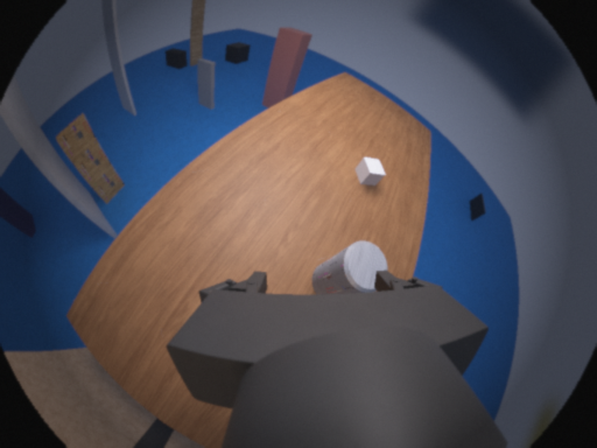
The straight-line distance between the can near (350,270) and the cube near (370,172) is 276 millimeters.
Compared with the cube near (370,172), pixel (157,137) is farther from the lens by 971 millimeters.
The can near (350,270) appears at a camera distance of 217 millimeters.
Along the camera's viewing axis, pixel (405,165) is 553 millimeters out.
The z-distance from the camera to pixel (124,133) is 1297 millimeters.
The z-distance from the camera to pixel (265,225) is 345 millimeters.
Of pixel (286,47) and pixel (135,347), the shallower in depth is pixel (135,347).
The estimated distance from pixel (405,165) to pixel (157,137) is 1916 millimeters.
